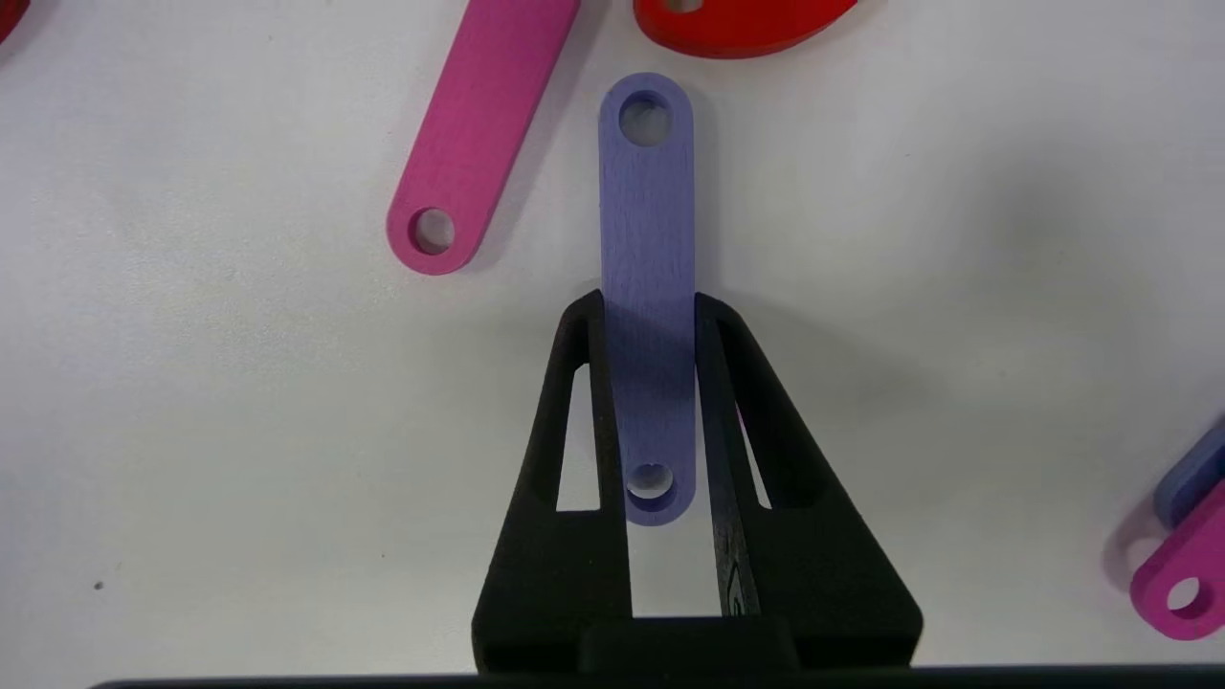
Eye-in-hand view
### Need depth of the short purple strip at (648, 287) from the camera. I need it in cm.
11.3 cm

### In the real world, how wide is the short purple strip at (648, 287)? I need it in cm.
1.6 cm

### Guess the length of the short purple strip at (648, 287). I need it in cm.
8.6 cm

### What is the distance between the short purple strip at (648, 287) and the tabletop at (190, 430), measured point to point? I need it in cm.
10.2 cm

